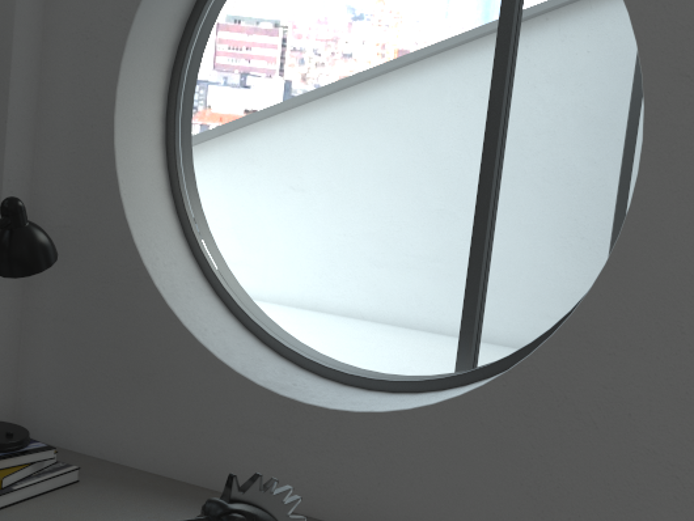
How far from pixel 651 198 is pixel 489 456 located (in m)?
0.73

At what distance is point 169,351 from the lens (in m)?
3.24

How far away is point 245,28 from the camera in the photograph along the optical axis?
33.9m

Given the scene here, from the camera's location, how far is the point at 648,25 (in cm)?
265

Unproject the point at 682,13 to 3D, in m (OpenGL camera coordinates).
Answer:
(0.74, 0.54, -2.62)

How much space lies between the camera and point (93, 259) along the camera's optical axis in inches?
131

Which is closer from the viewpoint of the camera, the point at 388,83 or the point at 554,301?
the point at 388,83

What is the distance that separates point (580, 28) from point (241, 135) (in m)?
19.1

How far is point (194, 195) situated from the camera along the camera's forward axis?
2077cm

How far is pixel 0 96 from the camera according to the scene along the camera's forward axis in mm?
3284

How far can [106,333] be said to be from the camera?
333cm

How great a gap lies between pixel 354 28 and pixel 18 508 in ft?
106

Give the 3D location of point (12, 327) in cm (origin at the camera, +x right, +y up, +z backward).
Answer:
(-100, -20, -342)

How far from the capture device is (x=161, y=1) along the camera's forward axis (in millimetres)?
3299

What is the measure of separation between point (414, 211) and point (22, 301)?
2011cm

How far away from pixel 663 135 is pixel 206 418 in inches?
56.0

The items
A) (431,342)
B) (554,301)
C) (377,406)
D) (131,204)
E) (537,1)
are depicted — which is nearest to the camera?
(377,406)

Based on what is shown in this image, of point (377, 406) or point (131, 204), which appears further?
point (131, 204)

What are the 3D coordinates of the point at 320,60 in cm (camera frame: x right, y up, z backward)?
(-80, 589, -3433)

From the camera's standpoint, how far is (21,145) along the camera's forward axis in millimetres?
3345

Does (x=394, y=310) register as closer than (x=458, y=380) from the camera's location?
No

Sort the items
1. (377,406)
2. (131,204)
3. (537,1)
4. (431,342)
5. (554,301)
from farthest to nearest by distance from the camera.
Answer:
(537,1) > (554,301) > (431,342) > (131,204) > (377,406)

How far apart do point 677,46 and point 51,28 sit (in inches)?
69.4
